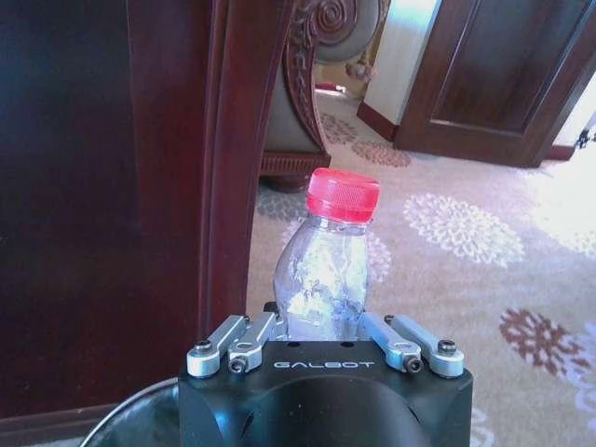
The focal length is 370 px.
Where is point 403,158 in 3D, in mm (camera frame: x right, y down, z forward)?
(516, -318, 1708)

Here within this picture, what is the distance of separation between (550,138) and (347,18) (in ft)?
4.791

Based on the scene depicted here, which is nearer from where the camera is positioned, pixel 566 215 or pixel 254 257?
pixel 254 257

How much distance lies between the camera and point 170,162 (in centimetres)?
40.6

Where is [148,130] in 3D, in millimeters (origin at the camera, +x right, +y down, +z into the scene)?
(-152, -100, 380)

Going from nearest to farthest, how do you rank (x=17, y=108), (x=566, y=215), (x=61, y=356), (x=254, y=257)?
(x=17, y=108) → (x=61, y=356) → (x=254, y=257) → (x=566, y=215)

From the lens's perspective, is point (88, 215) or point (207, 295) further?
point (207, 295)

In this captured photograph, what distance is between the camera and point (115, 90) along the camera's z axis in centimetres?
35.1

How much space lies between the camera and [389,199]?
4.450 ft

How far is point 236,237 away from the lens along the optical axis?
1.590 ft

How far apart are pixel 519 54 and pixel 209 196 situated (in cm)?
177.3

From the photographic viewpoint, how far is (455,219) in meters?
1.336

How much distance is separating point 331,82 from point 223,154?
2.357m

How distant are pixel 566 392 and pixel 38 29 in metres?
1.102

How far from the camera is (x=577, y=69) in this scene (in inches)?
65.49

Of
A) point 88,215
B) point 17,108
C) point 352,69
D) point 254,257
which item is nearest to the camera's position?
point 17,108

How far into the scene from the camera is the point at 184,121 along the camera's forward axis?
1.267 ft

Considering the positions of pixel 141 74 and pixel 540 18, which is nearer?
pixel 141 74

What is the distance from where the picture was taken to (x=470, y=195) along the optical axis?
5.008ft

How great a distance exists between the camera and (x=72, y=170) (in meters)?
0.377

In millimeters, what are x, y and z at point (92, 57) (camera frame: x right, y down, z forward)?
(-184, -155, 330)

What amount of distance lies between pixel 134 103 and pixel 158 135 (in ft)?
0.127

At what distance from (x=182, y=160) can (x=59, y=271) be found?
200 millimetres
